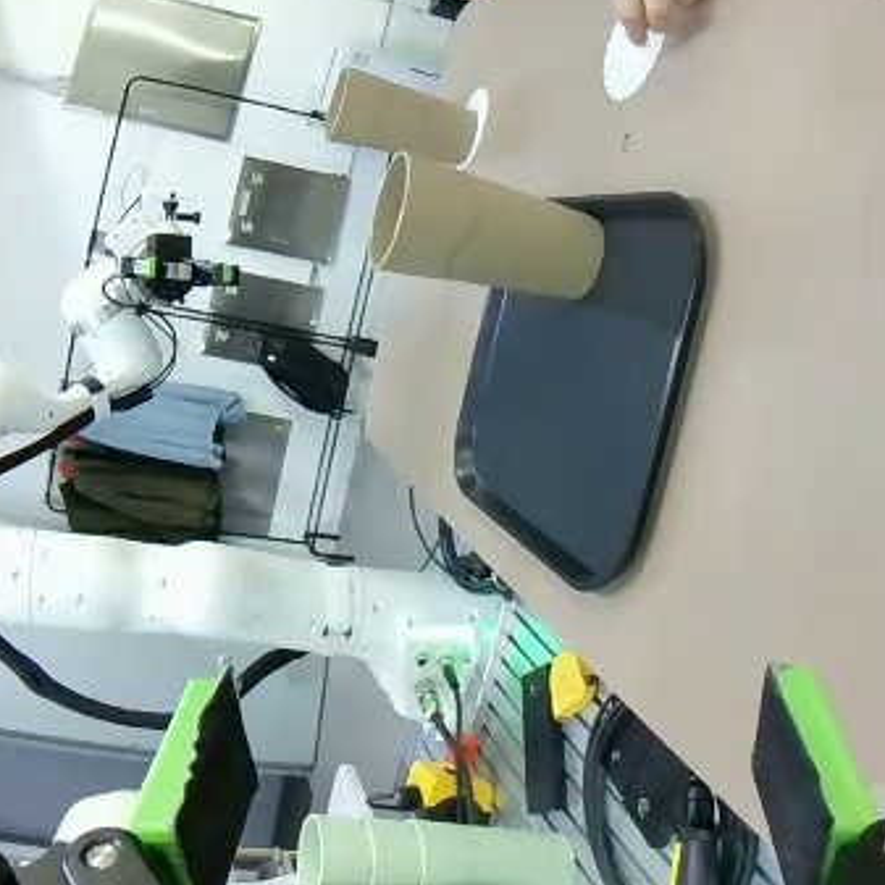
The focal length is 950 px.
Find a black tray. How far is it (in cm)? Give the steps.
Location: (573, 379)
Opposite edges: (534, 554), (620, 194)
Span in the image = sqrt((620 - 534)^2 + (554 - 194)^2) = 370 px
True span: about 26.5 cm
Depth = focal length * true span / span in the image = 950 * 26.5 / 370 = 68.0 cm
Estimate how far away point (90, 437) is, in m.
3.946
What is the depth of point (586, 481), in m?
0.659
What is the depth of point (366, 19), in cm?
423.1
